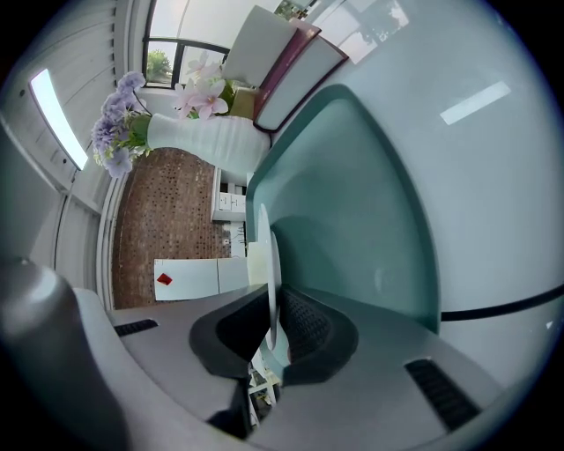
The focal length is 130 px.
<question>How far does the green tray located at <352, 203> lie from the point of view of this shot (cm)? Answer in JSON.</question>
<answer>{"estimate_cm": 9.6}</answer>
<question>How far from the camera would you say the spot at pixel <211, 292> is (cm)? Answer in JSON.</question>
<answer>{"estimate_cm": 158.8}</answer>
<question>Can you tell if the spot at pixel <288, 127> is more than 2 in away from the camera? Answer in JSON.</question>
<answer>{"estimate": true}</answer>
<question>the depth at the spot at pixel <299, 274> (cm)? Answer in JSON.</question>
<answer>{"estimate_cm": 14.4}</answer>
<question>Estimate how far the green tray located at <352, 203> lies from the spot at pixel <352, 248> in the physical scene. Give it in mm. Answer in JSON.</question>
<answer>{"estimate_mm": 35}</answer>
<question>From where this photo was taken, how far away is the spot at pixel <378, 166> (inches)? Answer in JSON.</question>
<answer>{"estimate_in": 3.0}</answer>
